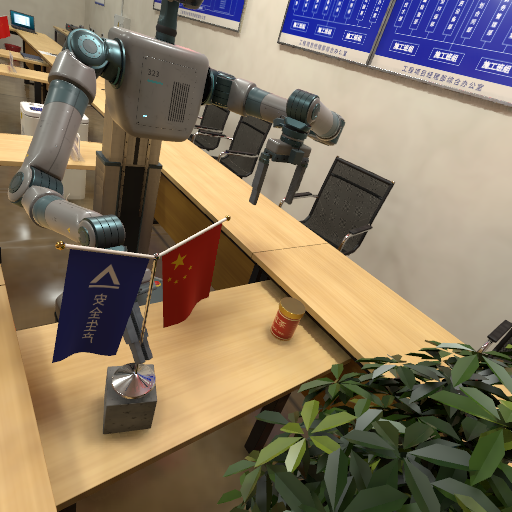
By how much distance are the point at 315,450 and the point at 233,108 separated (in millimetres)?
1131

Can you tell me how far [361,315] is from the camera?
1.26 meters

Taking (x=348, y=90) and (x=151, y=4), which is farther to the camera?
(x=151, y=4)

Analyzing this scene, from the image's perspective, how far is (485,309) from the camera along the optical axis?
2194mm

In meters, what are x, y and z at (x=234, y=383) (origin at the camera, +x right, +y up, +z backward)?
(-0.059, -0.352, -0.946)

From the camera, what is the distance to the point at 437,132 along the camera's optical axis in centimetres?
230.1

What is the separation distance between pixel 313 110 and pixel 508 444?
0.74 m

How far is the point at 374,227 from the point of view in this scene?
2.73 m

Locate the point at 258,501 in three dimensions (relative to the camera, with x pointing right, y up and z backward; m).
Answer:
(0.004, -0.345, -0.482)

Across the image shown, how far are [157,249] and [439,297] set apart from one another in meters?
2.08

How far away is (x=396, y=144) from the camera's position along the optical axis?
2524 mm

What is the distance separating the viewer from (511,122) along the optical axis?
1.99m

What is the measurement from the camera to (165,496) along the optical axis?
125.6cm

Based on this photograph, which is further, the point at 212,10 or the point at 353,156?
the point at 212,10

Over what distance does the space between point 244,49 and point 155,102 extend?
309.8 centimetres

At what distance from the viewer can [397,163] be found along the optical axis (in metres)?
2.53

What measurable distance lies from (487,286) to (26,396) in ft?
7.99

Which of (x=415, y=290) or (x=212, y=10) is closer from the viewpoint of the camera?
(x=415, y=290)

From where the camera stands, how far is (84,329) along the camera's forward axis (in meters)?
0.56

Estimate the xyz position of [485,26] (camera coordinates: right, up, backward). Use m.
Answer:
(1.352, 1.352, -2.021)

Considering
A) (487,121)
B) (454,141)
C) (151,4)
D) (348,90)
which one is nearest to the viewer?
(487,121)

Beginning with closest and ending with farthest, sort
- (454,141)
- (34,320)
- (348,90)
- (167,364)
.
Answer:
(167,364) → (34,320) → (454,141) → (348,90)

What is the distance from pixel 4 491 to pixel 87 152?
1.95 meters
